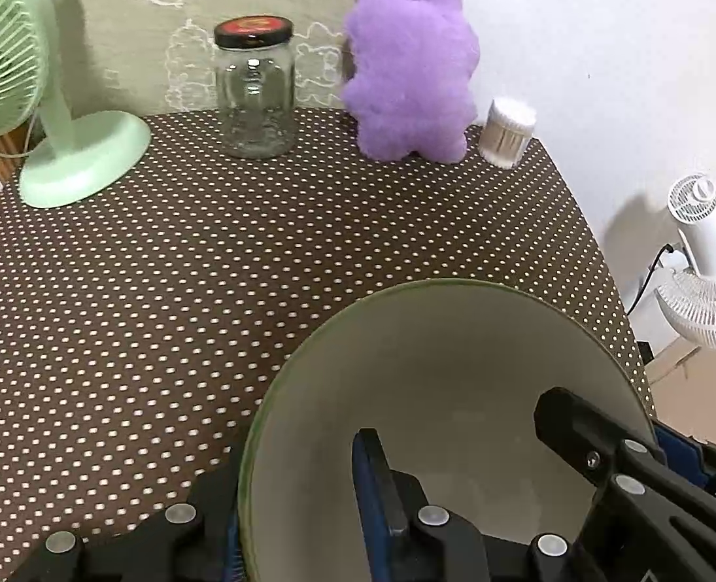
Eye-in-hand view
range delta the spot at pixel (356, 112) minus the spot at pixel (545, 426) - 10.1 inches.
range to the spot at pixel (426, 373) - 5.0 inches.
est. distance the spot at pixel (545, 426) to the spot at pixel (356, 112) - 13.5 inches.
measured depth of the spot at pixel (437, 491) - 5.2 inches.
d(the spot at pixel (199, 420), the spot at pixel (506, 14)) - 20.3 inches.
the spot at pixel (199, 420) depth from viewpoint - 9.1 inches.
depth reading for the spot at pixel (506, 14) - 14.4 inches.
